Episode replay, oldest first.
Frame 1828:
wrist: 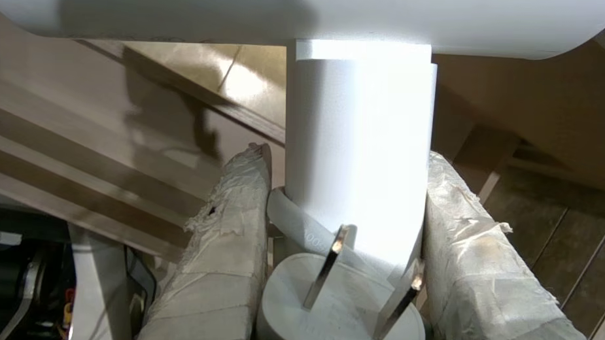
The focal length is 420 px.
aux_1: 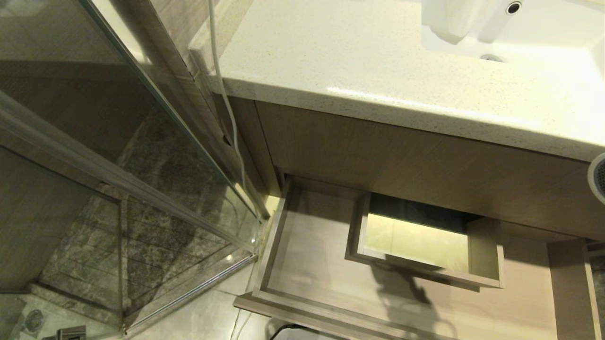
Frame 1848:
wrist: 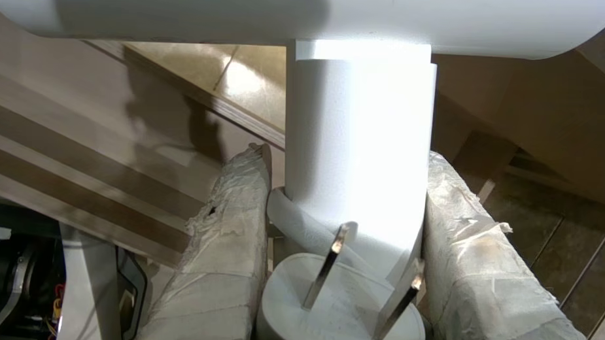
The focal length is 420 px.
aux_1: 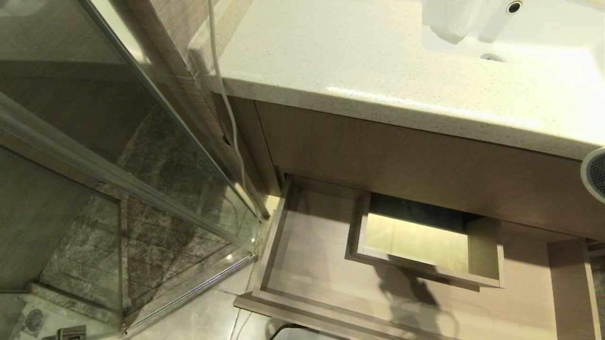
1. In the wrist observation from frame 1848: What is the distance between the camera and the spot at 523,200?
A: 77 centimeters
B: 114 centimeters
A
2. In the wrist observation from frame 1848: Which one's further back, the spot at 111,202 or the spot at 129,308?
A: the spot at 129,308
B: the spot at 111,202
A
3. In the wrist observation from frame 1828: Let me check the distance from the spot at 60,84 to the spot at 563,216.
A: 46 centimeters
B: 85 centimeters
B
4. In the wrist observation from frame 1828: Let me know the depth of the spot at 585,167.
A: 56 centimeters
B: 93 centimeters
A
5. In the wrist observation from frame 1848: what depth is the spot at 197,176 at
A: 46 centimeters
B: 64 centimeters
B
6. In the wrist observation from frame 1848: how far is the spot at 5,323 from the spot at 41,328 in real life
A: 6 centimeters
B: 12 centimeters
A
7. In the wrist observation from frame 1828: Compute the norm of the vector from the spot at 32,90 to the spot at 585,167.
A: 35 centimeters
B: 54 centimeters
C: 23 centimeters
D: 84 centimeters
D
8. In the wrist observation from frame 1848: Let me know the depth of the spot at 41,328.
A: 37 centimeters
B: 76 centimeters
B
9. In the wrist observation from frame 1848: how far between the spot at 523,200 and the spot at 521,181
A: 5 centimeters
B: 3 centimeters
A
